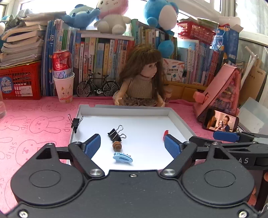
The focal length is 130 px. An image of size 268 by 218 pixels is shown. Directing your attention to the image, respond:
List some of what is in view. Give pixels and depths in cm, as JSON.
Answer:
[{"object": "hazelnut", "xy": [117, 145], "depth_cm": 25.3}, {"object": "white tray", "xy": [177, 117], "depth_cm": 38.4}, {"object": "blue hair clip", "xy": [123, 157], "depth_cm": 23.0}]

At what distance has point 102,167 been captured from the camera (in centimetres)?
21.4

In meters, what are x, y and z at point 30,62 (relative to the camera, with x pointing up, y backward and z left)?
(0.153, -0.307, 0.363)

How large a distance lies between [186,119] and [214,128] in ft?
0.386

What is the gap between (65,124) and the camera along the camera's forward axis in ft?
1.005

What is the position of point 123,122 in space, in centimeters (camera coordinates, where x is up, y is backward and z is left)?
(-4.9, -35.8, 2.7)

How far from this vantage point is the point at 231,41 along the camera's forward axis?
0.491 m

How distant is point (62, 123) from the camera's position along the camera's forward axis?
0.304 metres

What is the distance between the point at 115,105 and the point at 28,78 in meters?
0.356

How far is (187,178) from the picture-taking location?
5.1 centimetres

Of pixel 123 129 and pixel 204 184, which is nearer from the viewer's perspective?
pixel 204 184

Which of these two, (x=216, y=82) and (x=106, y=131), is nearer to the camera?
(x=106, y=131)

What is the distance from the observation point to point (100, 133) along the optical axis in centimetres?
30.0

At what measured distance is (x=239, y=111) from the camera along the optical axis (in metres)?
0.396

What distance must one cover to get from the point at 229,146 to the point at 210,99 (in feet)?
1.097

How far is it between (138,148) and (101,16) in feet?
1.786

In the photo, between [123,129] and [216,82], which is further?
[216,82]

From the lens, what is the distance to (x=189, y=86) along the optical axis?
0.566m
